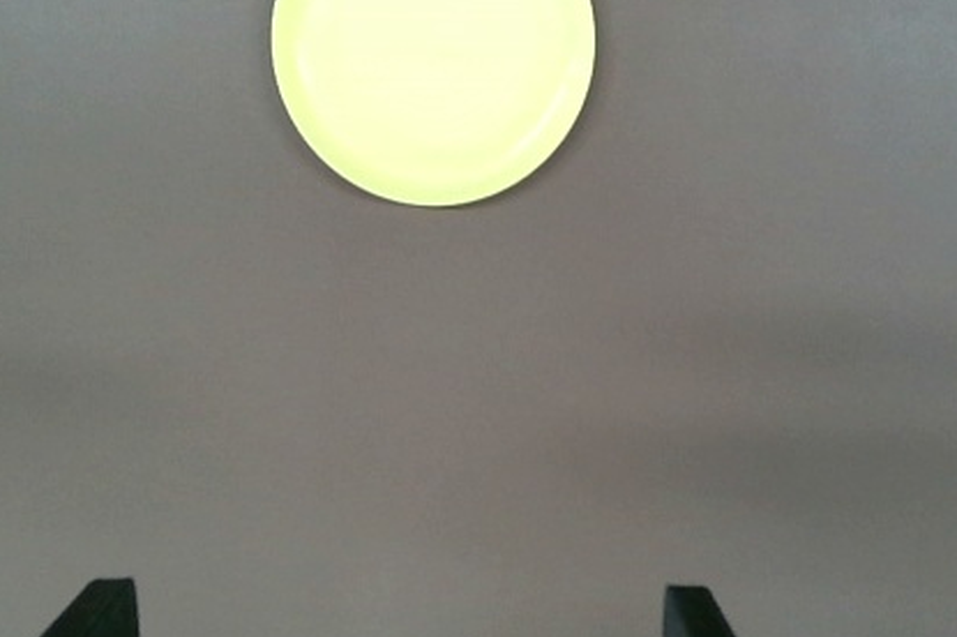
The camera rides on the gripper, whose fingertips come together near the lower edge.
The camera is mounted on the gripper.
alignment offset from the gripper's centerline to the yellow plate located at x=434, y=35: 0.006 meters left, 0.161 meters up
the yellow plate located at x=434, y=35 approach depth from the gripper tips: 0.380 meters
